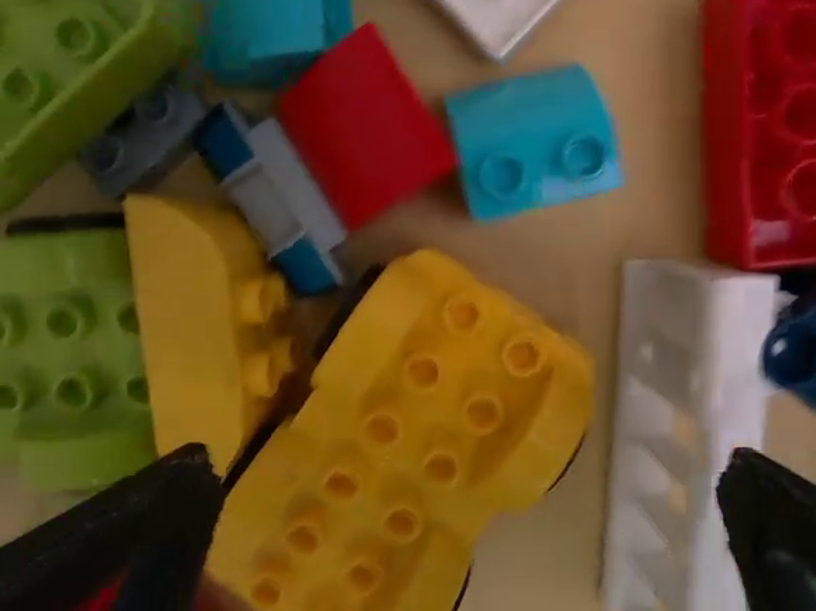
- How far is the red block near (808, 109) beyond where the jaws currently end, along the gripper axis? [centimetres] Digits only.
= 5.2
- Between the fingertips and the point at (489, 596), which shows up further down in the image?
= the point at (489, 596)
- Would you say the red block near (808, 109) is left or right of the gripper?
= right
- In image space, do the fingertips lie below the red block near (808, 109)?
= yes
